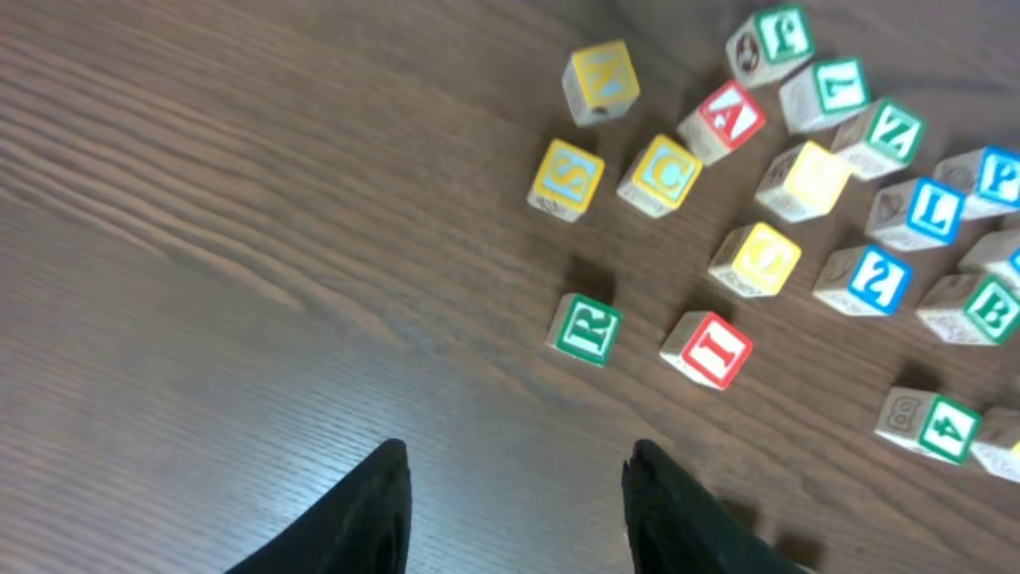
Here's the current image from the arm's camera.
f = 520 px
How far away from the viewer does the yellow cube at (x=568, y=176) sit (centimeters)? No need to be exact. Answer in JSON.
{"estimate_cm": 27}

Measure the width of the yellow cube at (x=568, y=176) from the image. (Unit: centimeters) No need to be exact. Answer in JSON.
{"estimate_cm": 3}

